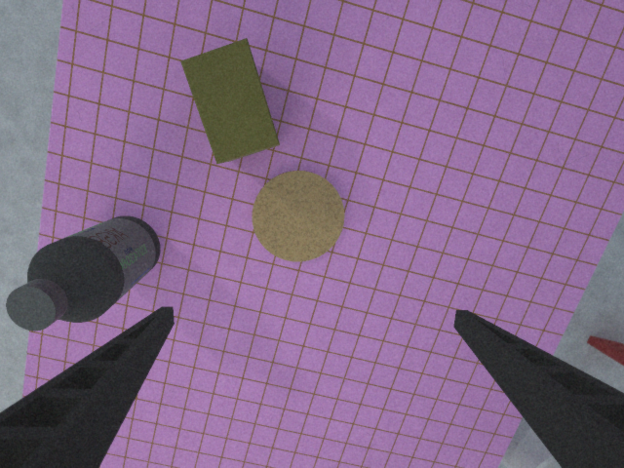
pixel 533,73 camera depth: 321 millimeters
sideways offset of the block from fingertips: 49 millimeters left
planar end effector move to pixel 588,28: 260 millimeters right, 157 millimeters up
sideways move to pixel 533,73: 217 millimeters right
